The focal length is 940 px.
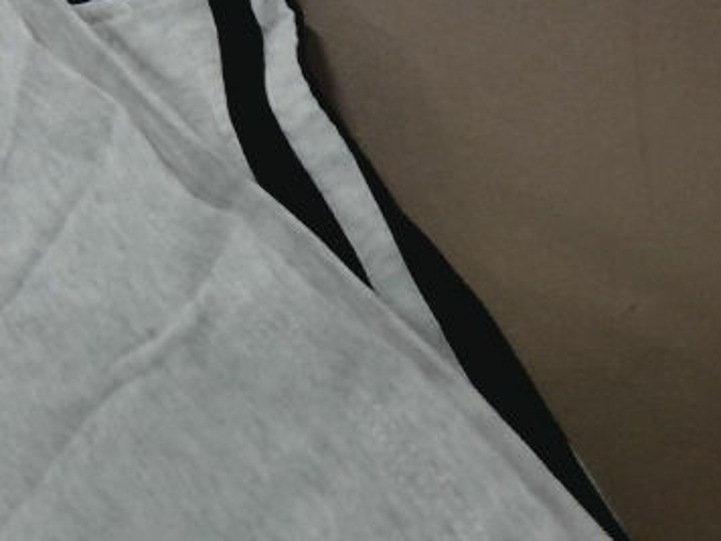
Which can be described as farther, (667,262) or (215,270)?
(215,270)

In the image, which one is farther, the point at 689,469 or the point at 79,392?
the point at 79,392

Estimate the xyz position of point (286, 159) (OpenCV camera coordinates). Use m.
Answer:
(-0.017, -0.026, 0.214)

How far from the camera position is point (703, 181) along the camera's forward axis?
194mm

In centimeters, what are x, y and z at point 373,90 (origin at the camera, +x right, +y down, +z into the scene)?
(0.3, -4.2, 21.7)

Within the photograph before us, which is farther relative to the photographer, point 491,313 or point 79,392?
point 79,392

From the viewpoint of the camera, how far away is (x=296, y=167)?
213mm

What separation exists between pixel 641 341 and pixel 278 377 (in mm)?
78

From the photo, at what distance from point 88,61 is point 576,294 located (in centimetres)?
13.2

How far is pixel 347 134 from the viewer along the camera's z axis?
212 mm

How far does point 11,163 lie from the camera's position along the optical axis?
239 mm

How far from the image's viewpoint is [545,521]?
0.19 meters

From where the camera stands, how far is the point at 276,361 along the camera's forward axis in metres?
0.21

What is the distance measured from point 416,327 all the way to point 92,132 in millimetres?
95

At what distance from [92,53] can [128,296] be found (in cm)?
6.2

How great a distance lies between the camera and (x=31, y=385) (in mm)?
232

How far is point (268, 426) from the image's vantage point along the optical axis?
0.692 ft

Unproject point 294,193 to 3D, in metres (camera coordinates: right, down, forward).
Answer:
(-0.015, -0.018, 0.214)

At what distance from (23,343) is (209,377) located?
52mm

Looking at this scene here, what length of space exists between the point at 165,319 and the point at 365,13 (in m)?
0.09

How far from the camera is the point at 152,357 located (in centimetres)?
22.2
